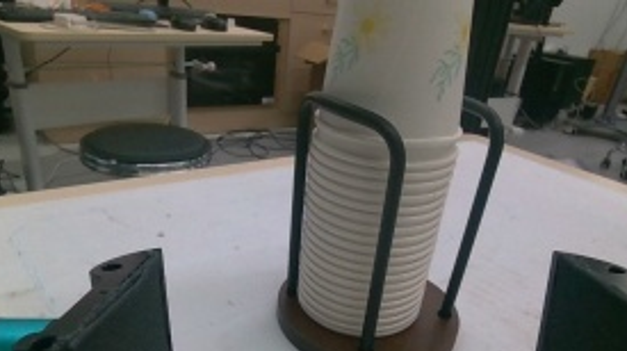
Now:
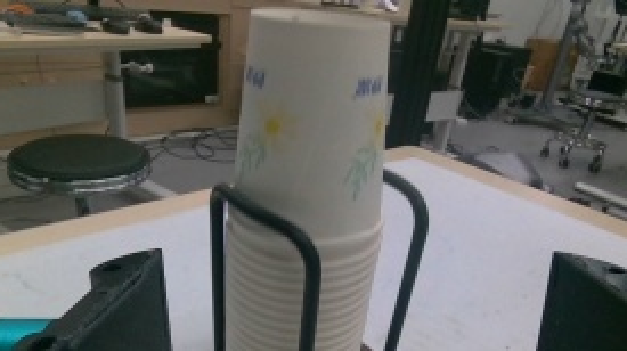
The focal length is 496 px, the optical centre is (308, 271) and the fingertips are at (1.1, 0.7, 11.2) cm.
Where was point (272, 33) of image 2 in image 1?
out of view
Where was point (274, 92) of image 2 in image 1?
out of view
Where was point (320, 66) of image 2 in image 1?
out of view
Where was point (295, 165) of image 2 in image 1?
[386, 63]
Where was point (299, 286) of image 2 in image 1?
[382, 185]
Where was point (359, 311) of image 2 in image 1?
[434, 222]
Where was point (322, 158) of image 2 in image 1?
[412, 57]
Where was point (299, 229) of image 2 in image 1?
[388, 121]
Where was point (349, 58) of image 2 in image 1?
out of view
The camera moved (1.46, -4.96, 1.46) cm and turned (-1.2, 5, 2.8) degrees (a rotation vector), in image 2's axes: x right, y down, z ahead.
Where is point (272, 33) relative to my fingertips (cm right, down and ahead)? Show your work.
In image 1: out of view, so can't triangulate
Estimated depth ≈ 16.8 cm
Right of the camera = (x - centre x) * depth / focal length = (272 - 308) * 16.8 / 496 = -1.2 cm
Down from the camera = (y - centre y) * depth / focal length = (33 - 271) * 16.8 / 496 = -8.1 cm
From the fingertips = (right, down, depth) - fingertips = (-1.2, -8.1, 16.8) - (1.1, 0.7, 11.2) = (-2.3, -8.8, 5.6) cm
Between the fingers? no
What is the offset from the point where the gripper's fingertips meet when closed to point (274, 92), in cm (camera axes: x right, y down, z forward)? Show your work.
In image 1: out of view, so can't triangulate
Estimated depth ≈ 17.6 cm
Right of the camera = (x - centre x) * depth / focal length = (274 - 308) * 17.6 / 496 = -1.2 cm
Down from the camera = (y - centre y) * depth / focal length = (92 - 271) * 17.6 / 496 = -6.4 cm
From the fingertips = (right, down, depth) - fingertips = (-1.2, -6.4, 17.6) - (1.1, 0.7, 11.2) = (-2.3, -7.1, 6.4) cm
Between the fingers? no
